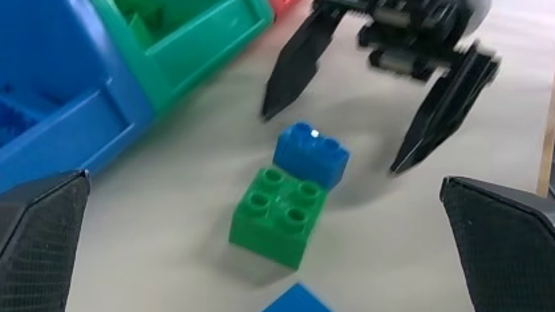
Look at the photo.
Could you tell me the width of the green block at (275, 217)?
3.1 centimeters.
